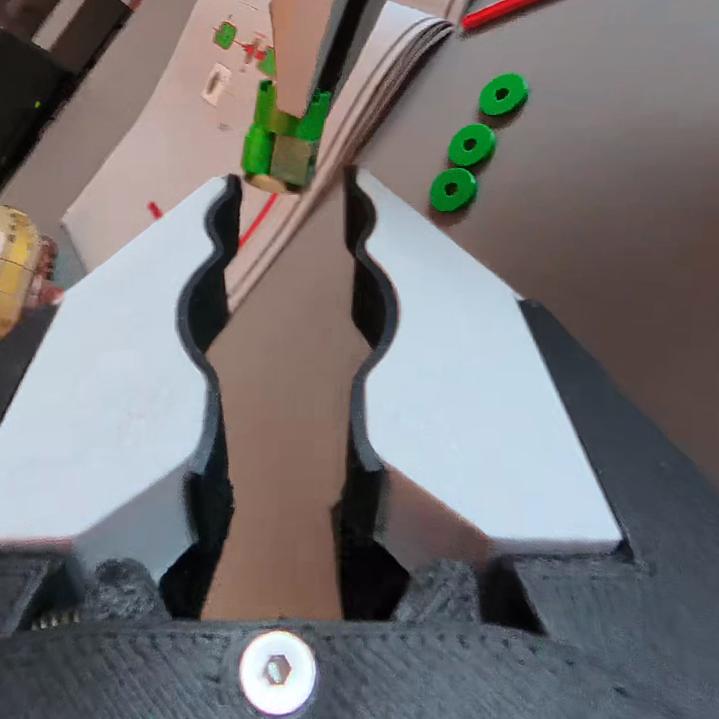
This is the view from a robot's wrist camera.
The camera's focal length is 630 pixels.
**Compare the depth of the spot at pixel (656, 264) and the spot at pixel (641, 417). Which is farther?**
The spot at pixel (656, 264)

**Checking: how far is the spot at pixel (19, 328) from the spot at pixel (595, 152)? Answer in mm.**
~159 mm

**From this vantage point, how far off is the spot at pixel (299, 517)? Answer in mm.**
~207 mm

